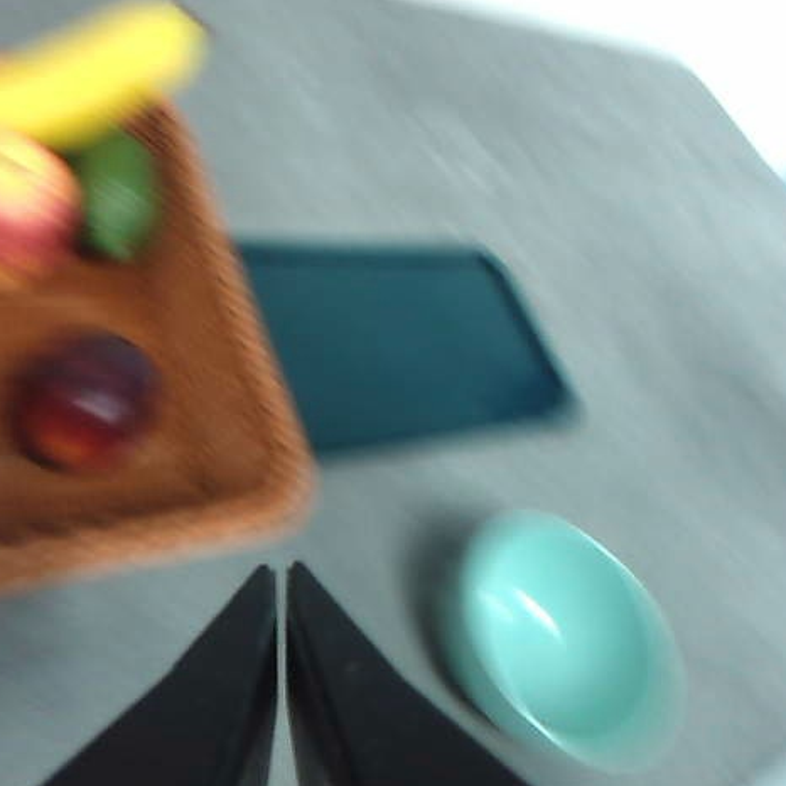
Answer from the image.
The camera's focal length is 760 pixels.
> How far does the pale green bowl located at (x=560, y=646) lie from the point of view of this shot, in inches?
About 17.3 inches.
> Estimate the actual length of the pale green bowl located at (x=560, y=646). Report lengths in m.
That's around 0.162 metres.
